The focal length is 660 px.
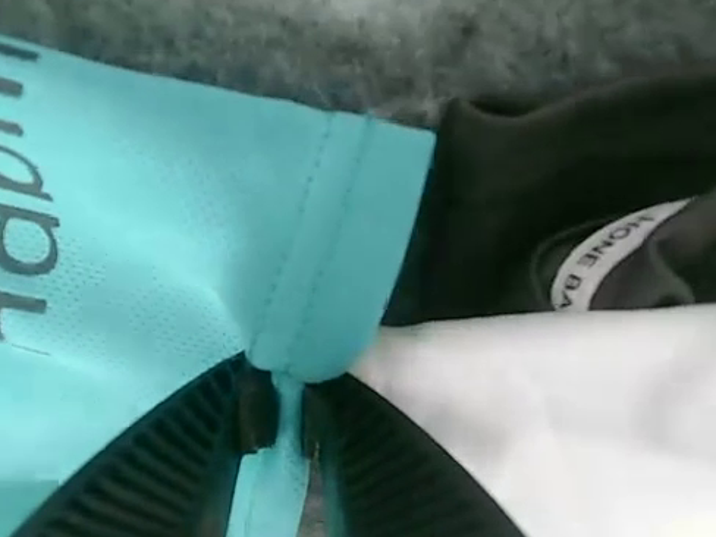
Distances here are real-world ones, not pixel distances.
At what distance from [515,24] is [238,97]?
47mm

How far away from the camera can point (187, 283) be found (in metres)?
0.123

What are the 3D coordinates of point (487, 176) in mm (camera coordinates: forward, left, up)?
(123, -24, 17)

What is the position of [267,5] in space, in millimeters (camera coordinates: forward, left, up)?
(110, 15, 44)

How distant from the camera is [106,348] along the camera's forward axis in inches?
5.14

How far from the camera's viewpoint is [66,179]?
115 mm

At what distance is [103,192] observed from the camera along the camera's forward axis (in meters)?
0.115

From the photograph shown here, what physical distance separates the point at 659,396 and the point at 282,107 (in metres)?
0.078

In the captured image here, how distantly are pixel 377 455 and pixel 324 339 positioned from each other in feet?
0.084

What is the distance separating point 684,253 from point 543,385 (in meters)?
0.031

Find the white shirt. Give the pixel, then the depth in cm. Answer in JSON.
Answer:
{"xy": [611, 440], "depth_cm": 11.1}

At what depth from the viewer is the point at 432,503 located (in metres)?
0.092

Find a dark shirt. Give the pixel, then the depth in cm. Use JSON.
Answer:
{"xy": [581, 204], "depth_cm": 12.6}

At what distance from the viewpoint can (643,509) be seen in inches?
4.58

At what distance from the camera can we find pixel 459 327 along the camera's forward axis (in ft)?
0.382

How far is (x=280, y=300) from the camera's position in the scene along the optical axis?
4.70 inches
